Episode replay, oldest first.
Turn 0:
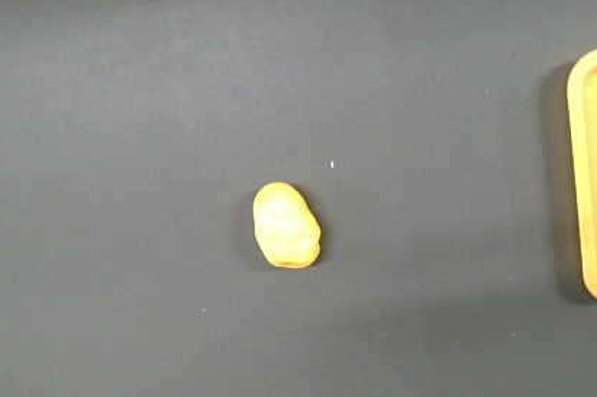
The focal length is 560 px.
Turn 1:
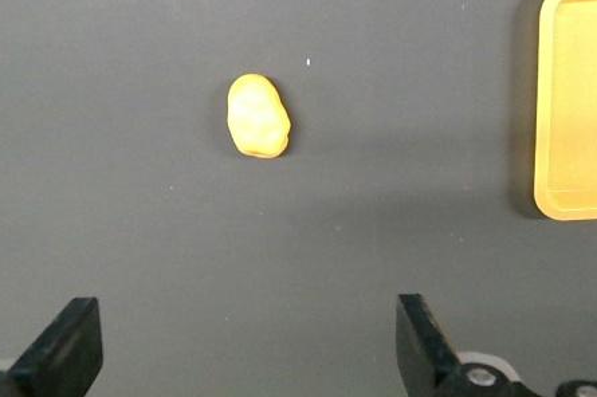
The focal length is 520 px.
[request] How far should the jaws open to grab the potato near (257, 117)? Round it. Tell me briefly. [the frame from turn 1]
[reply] About 7 cm.
